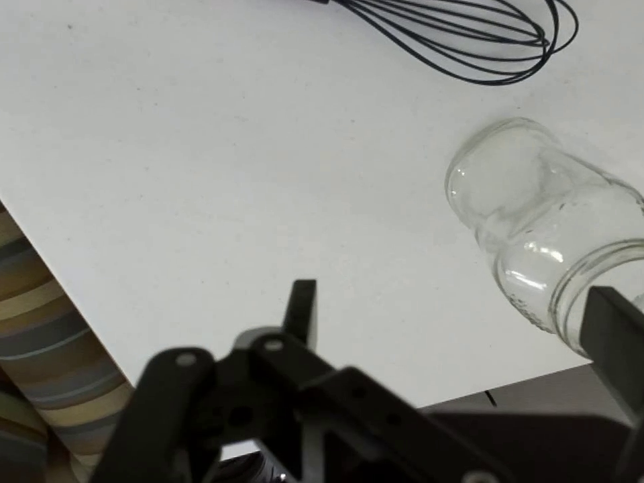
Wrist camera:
(1) Does the spot at pixel (437, 371) fall at a range of less than 68 centimetres from the camera? Return a boolean.
Solution: True
(2) Could you estimate how far the spot at pixel (60, 24) is from the camera?
Solution: Approx. 30.8 centimetres.
(3) Tell me how far it is between the spot at pixel (437, 371) and the spot at pixel (483, 328).
Solution: Approx. 6.2 centimetres.
(4) camera to the spot at pixel (421, 178) distance pls
Solution: Approx. 35.4 centimetres.
(5) Quick one: depth of the spot at pixel (81, 388)?
Solution: Approx. 50.9 centimetres.
